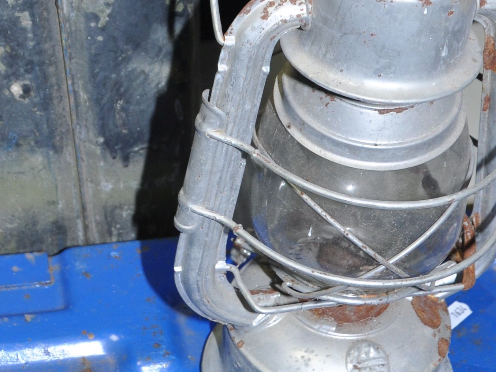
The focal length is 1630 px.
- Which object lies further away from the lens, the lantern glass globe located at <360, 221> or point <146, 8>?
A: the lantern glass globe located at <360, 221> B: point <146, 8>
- B
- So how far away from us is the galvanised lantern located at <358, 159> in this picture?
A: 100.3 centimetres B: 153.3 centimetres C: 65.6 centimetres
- C
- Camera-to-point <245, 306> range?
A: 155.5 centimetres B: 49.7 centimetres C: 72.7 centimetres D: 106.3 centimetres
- C
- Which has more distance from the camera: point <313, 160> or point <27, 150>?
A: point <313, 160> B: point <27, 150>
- B
